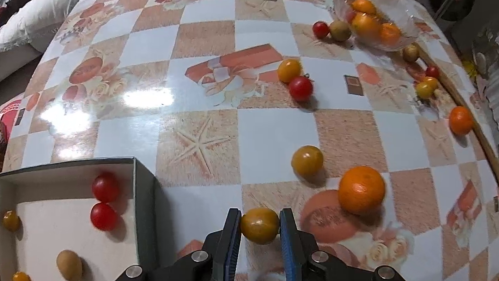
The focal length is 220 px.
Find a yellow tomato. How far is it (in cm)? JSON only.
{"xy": [307, 160], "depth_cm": 15.0}
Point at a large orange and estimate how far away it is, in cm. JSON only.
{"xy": [361, 190], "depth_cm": 13.5}
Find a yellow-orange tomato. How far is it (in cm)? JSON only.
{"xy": [259, 226], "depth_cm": 11.0}
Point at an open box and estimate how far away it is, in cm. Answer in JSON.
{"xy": [145, 200], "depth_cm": 12.8}
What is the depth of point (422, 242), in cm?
15.4
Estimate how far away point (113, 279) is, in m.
0.12
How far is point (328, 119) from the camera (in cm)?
18.4
